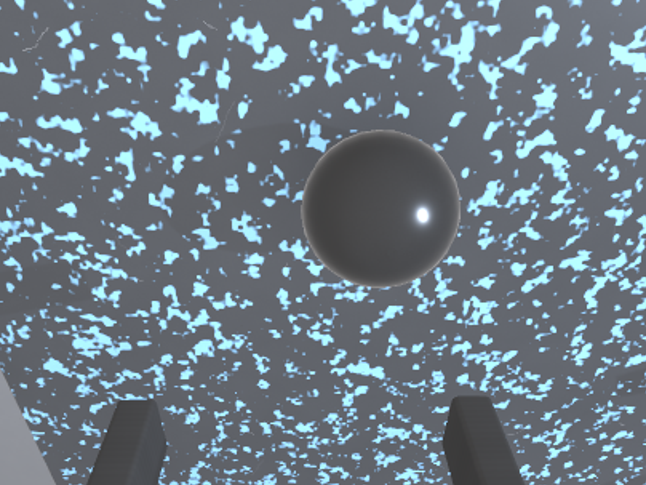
Question: For this image, determine the depth of the spot at pixel (242,232). I need it in inches. A rough figure will do. Number only.
Answer: 9

Question: How much distance separates the camera from the ball at (381,208)? I need it in inches. A rough figure will do. Number only.
Answer: 6

Question: In this picture, how far from the camera is the spot at pixel (328,442)? I need it in inches. A rough figure will do. Number only.
Answer: 12

Question: Compute the depth of the spot at pixel (478,103) in camera coordinates. I need it in inches. A rough figure will do. Number only.
Answer: 8

Question: which one closer to camera, the spot at pixel (384,340) or the spot at pixel (67,149)?
Answer: spot at pixel (67,149)

Question: I'd like to know the distance between the ball at (381,208) and the spot at pixel (384,340). I need it in inches. A rough figure will do. Number only.
Answer: 5

Question: The spot at pixel (301,58) is how far from the spot at pixel (67,149)? I need it in inches. A rough figure will do. Number only.
Answer: 4

Question: Taking depth into account, what's the distance between the spot at pixel (138,266) and the spot at pixel (328,442)? I need it in inches. A rough figure will do. Number only.
Answer: 6

